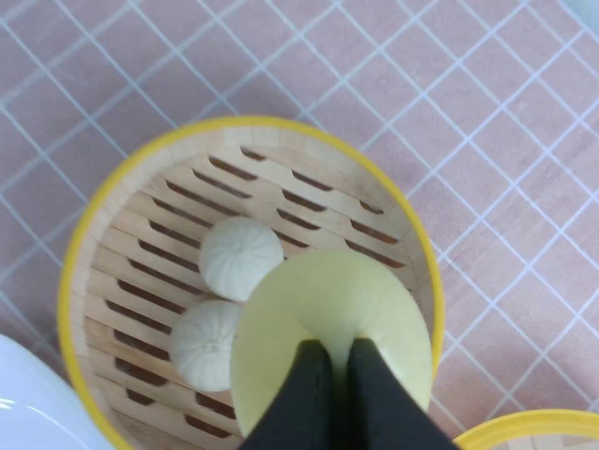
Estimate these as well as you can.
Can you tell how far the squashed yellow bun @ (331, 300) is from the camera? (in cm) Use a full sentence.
The estimated depth of the squashed yellow bun @ (331, 300) from the camera is 11.8 cm.
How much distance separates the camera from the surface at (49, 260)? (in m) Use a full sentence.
The range from the camera to the surface at (49, 260) is 0.391 m.
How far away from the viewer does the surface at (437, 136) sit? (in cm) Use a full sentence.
The range from the camera to the surface at (437, 136) is 43.2 cm.
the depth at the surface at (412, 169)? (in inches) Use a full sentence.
The estimated depth of the surface at (412, 169) from the camera is 16.6 in.
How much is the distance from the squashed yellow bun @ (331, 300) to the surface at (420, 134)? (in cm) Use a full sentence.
distance from the squashed yellow bun @ (331, 300) to the surface at (420, 134) is roughly 33.6 cm
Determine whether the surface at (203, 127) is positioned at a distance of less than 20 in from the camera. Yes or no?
Yes.
